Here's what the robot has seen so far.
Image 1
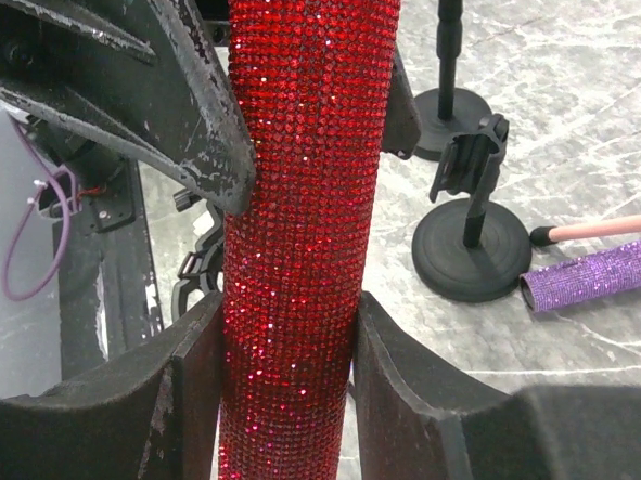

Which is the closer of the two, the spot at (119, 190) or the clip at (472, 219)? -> clip at (472, 219)
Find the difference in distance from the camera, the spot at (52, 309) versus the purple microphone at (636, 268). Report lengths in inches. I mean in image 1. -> 5.4
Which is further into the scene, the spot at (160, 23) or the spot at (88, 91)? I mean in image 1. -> spot at (88, 91)
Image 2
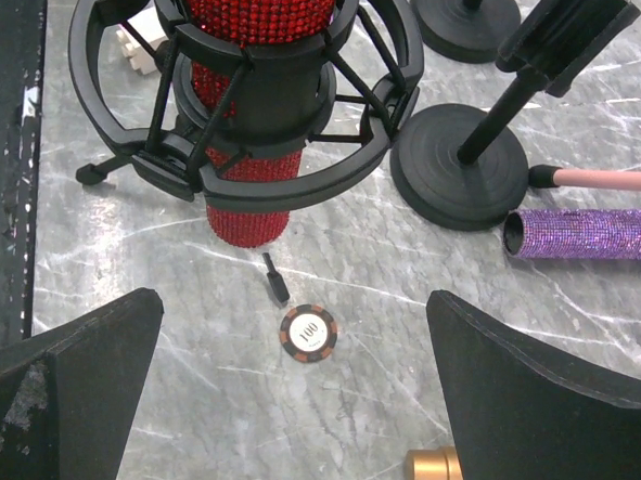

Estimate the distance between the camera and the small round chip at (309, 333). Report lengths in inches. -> 12.9
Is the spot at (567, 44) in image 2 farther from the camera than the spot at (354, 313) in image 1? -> yep
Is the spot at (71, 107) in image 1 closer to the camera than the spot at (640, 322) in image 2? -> yep
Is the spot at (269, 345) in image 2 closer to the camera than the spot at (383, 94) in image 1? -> nope
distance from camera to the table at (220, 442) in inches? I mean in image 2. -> 11.6
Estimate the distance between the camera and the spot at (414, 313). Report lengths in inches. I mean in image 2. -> 13.6
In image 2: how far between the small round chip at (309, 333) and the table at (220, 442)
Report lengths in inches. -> 3.6
